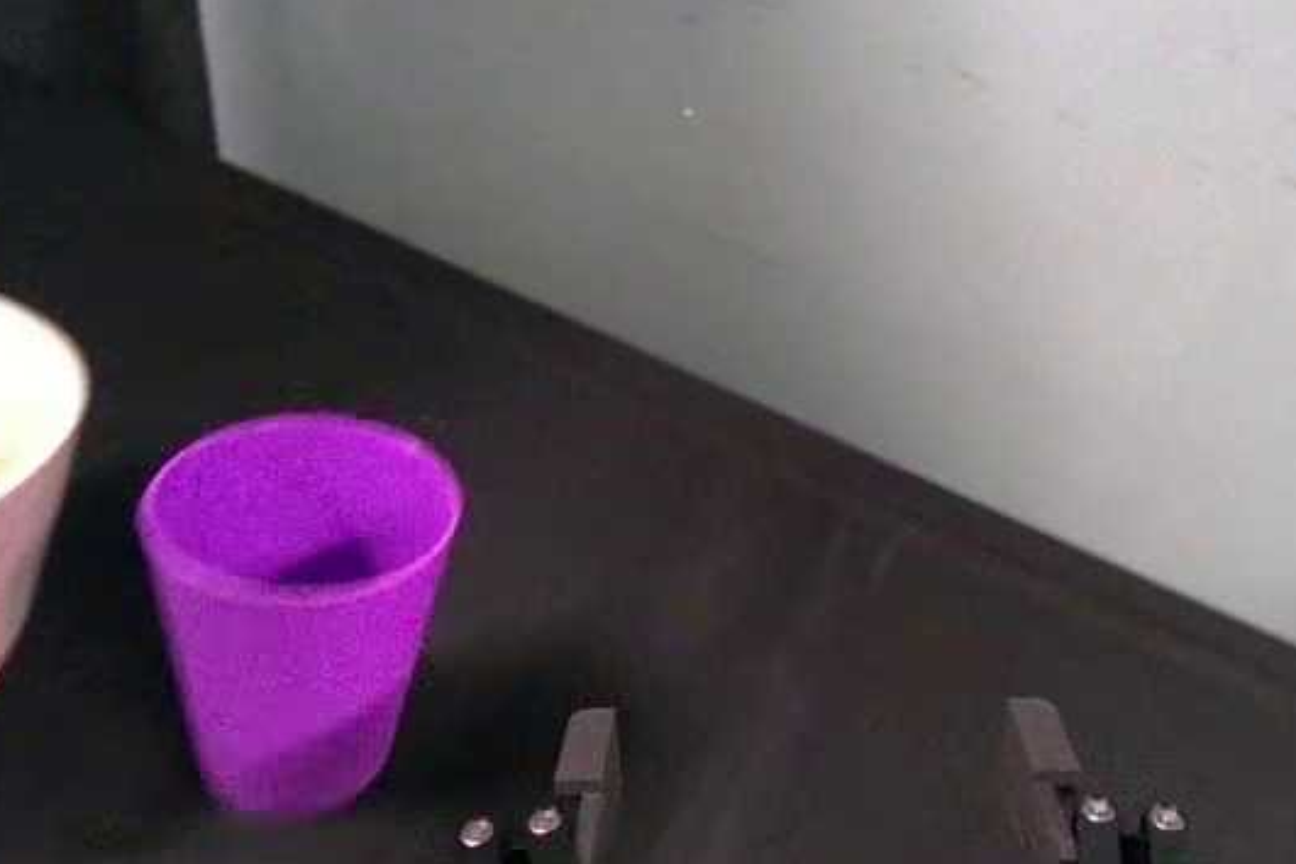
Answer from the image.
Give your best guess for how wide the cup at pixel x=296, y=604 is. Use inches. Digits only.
2.3
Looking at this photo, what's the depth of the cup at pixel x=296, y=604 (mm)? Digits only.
184
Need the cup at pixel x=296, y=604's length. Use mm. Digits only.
96
